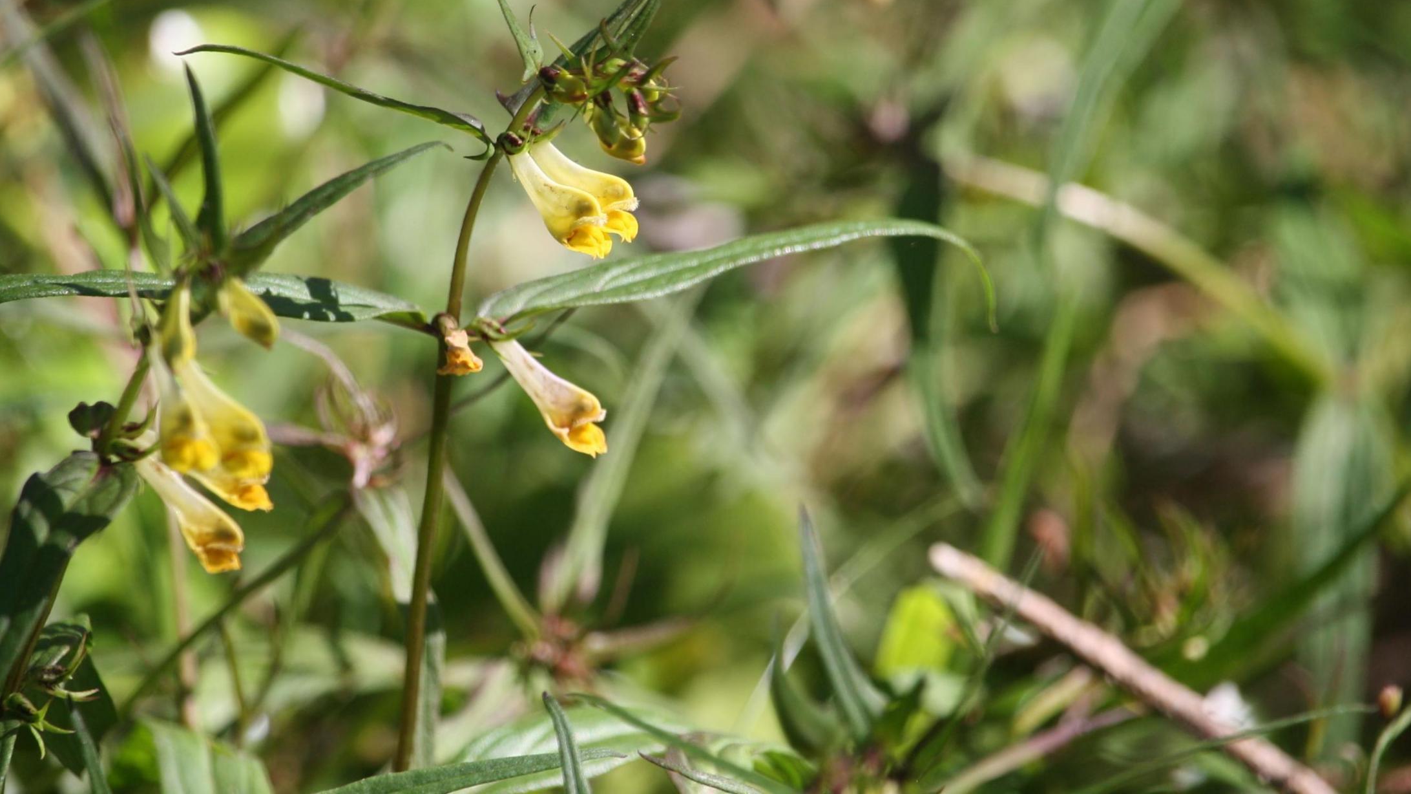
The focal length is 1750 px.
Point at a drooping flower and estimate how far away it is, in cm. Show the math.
Location: (207, 417)
Edges: (168, 297), (243, 508)
Size in the image = sqrt((243 - 168)**2 + (508 - 297)**2) = 224 px
True size ~ 1.9 cm
Distance from the camera = focal length * true size / size in the image = 1750 * 1.9 / 224 = 14.8 cm
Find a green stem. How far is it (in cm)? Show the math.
Location: (437, 450)
Edges: (397, 768), (536, 87)
Size in the image = sqrt((536 - 397)**2 + (768 - 87)**2) = 695 px
True size ~ 6.9 cm
Distance from the camera = focal length * true size / size in the image = 1750 * 6.9 / 695 = 17.4 cm
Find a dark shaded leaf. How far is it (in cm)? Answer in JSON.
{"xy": [25, 594], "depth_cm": 14.7}
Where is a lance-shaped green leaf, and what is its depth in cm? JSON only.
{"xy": [154, 286], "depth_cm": 15.5}
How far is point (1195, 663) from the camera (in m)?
0.223
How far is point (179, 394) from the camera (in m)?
0.151
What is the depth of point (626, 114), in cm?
16.3
